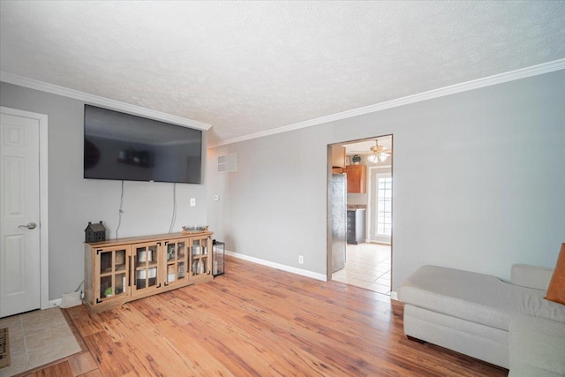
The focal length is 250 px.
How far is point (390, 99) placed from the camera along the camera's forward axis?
3.11 metres

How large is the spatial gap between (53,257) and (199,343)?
209 centimetres

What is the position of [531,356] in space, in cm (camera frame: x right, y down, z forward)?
(137, 93, 136)

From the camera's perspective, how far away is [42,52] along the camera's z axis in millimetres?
2145

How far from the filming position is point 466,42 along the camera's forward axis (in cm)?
194

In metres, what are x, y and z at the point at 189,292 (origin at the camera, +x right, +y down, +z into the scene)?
(-1.28, 1.43, 3.36)

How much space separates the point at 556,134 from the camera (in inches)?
89.3

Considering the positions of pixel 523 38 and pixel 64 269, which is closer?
pixel 523 38

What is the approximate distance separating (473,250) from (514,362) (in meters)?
1.48

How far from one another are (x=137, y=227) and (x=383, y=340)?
334cm

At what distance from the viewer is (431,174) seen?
2938 mm

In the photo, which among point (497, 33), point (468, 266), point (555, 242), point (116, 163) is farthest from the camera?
point (116, 163)

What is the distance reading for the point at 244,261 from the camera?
4.91 metres

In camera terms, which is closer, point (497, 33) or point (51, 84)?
point (497, 33)

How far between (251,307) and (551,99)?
3.72 m

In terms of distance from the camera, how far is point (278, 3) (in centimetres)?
155

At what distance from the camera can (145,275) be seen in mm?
3145

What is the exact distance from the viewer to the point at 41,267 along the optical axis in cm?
278

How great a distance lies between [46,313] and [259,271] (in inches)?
107

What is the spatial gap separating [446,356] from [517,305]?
0.69 meters

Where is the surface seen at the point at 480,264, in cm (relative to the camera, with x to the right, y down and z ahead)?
(211, 81, 261)

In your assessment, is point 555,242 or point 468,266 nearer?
point 555,242

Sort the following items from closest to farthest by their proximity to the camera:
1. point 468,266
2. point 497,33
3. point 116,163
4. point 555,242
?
1. point 497,33
2. point 555,242
3. point 468,266
4. point 116,163
